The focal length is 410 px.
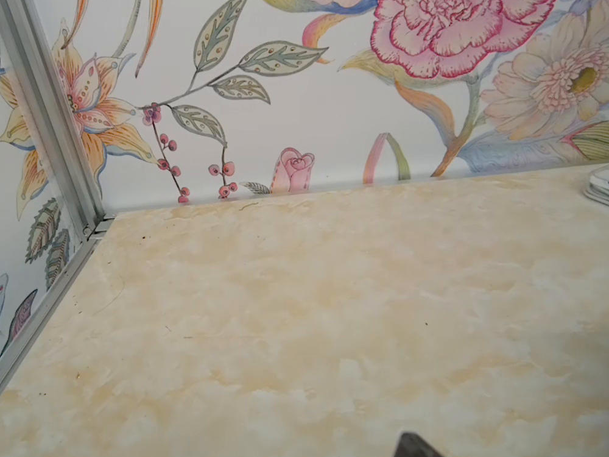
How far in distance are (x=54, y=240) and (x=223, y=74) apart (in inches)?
11.13

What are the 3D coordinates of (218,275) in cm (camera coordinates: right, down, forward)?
(-7.9, 4.0, 36.3)

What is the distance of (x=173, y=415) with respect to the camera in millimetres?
249

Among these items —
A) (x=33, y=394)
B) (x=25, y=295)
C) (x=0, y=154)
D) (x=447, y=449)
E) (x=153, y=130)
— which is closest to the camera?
(x=447, y=449)

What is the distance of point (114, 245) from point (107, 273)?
4.9 cm

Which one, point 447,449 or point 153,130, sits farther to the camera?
point 153,130

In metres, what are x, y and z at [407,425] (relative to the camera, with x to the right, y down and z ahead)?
(0.052, 0.101, 0.248)

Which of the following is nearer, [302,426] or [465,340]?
[302,426]

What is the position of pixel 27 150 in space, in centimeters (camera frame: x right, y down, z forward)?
(-31.9, -8.6, 41.3)

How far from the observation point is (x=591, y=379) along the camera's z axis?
273 mm

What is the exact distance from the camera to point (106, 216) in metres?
0.510

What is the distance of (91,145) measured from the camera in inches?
18.88

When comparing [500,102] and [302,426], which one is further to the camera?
[500,102]

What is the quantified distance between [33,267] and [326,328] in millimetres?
344

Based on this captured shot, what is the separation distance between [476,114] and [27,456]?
1.620 feet

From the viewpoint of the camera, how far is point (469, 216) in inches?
16.25

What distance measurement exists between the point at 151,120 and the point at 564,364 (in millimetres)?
421

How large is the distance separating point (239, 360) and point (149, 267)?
0.149 metres

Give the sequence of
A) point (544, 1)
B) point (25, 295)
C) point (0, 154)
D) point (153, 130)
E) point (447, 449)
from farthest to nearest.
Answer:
1. point (153, 130)
2. point (544, 1)
3. point (25, 295)
4. point (0, 154)
5. point (447, 449)

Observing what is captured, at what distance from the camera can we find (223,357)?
0.287 meters

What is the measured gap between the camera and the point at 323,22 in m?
0.429

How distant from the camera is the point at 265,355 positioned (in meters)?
0.289

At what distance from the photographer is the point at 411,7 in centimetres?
42.8
